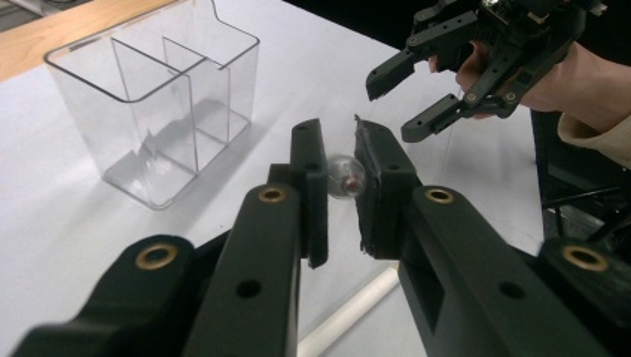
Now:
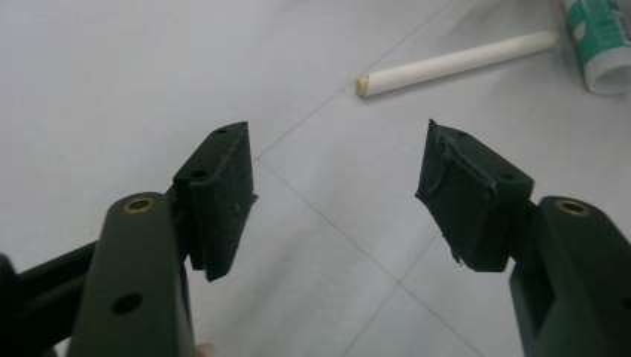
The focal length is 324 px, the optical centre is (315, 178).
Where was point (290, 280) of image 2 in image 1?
out of view
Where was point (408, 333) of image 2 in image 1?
out of view
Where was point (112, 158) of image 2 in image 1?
out of view
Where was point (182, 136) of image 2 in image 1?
out of view
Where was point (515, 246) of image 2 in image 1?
on the gripper
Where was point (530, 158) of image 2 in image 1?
out of view
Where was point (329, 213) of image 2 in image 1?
out of view
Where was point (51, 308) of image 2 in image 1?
on the gripper
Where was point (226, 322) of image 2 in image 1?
out of view
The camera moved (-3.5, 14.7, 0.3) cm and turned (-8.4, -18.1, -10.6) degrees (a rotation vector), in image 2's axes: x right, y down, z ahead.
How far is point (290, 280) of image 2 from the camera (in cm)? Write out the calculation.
Same point in image 1: out of view, so can't triangulate
Depth by eye: about 14.1 cm
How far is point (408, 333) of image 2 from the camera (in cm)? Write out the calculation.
Same point in image 1: out of view, so can't triangulate
Depth by eye: about 13.3 cm
